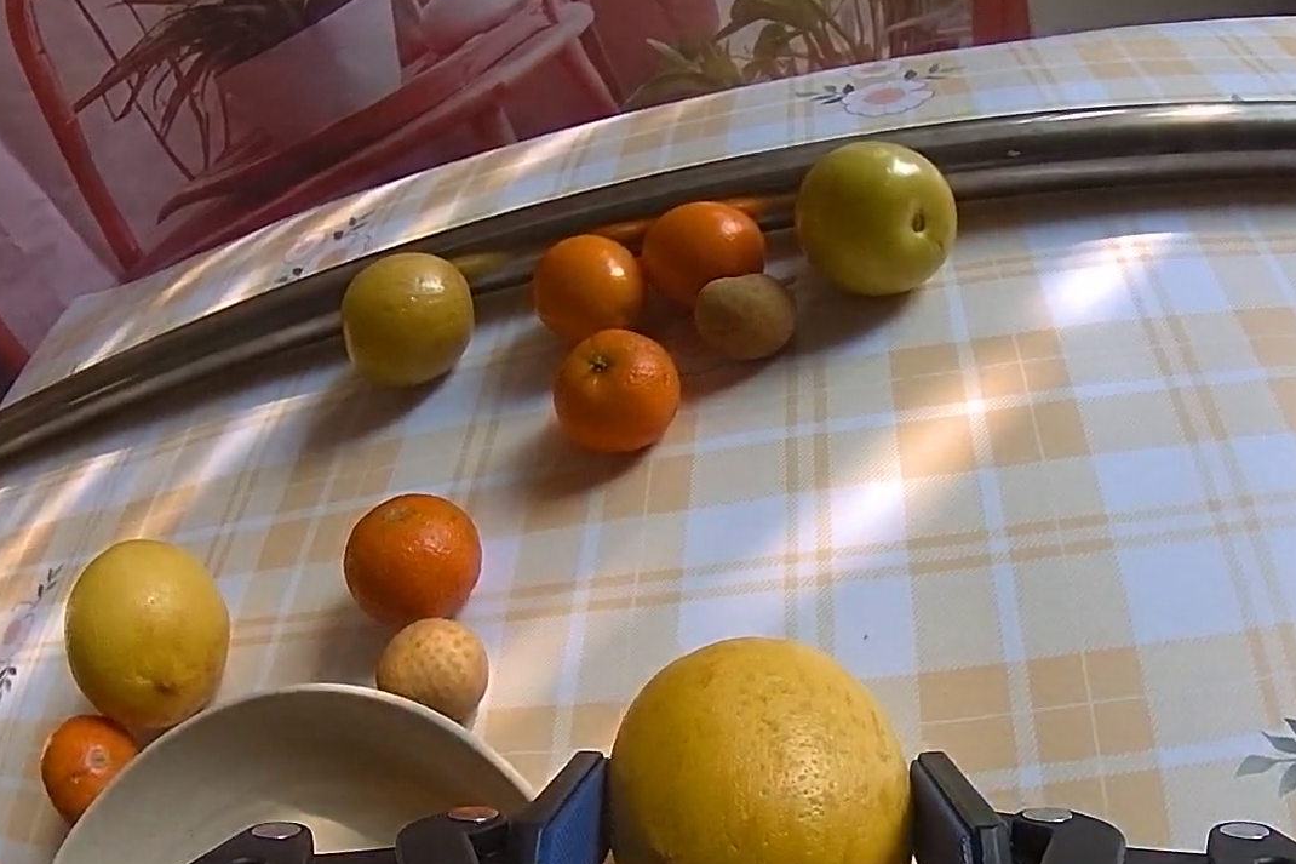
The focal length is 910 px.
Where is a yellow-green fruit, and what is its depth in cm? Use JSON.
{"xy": [758, 778], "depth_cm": 12.2}
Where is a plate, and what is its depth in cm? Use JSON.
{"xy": [349, 762], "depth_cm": 20.3}
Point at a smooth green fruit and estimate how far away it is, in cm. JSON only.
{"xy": [873, 204], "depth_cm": 24.4}
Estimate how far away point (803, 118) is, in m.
0.36
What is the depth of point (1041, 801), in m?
0.18
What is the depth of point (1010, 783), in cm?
18.0
